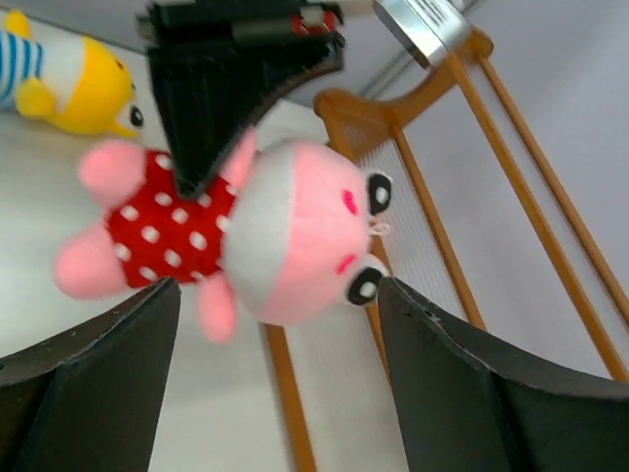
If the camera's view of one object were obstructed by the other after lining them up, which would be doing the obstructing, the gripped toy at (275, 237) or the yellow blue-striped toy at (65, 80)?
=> The gripped toy.
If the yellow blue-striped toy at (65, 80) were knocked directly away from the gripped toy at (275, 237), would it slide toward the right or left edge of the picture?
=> Left.
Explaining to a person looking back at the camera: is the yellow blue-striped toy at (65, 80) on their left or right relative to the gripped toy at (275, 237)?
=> Right.
